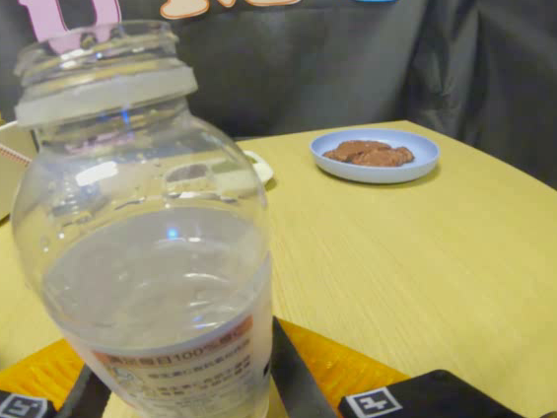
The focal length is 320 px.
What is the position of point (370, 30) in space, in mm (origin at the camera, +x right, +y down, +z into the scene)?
(258, -489, 661)

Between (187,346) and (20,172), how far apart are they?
55.5 cm

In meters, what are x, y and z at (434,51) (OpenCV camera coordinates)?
(0.447, -0.455, 0.688)

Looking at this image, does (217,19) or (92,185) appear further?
(217,19)

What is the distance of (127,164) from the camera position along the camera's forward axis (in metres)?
0.060

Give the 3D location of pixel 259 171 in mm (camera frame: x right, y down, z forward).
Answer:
(-25, -60, 447)

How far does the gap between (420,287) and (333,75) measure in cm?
65.1

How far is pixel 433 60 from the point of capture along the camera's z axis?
698mm

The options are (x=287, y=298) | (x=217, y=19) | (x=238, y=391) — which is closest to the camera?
(x=238, y=391)

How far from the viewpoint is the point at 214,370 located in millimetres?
77

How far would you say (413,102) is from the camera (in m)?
0.742

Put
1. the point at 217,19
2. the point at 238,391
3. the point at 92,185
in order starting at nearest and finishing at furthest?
the point at 92,185
the point at 238,391
the point at 217,19

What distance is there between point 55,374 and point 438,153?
46.8 cm

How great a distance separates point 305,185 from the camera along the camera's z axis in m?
0.423

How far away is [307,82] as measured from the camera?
71.6 cm

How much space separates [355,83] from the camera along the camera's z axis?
719 millimetres

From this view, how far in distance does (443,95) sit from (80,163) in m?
0.897

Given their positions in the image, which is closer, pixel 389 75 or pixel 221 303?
pixel 221 303

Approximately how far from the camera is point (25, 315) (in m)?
0.181

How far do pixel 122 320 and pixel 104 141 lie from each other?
0.151ft

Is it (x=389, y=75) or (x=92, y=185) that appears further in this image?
(x=389, y=75)

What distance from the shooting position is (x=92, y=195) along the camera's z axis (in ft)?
0.188

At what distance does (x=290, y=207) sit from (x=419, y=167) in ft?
0.576
